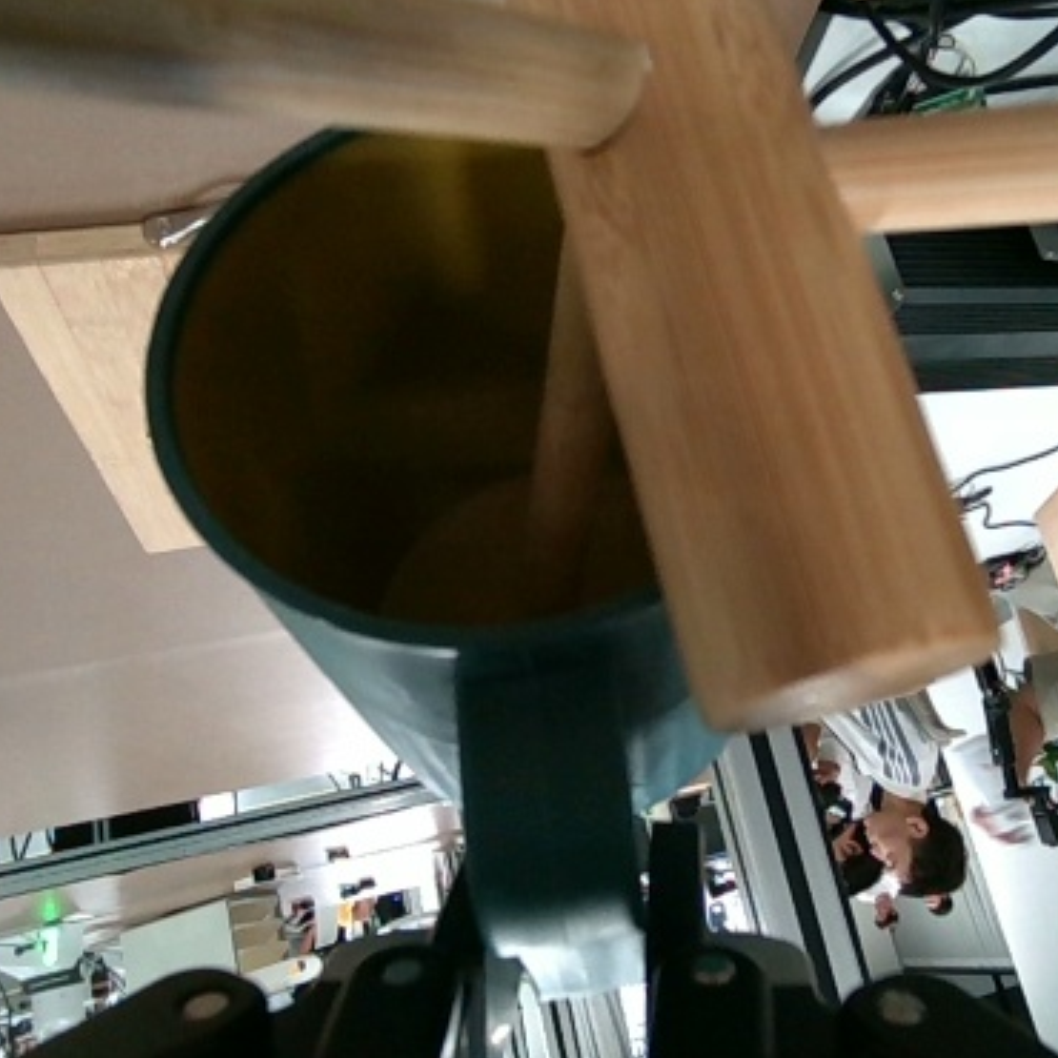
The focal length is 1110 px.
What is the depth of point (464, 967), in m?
0.12
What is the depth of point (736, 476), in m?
0.08
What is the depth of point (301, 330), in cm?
15.0
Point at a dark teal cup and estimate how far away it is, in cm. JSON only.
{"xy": [347, 358], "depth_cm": 16.1}
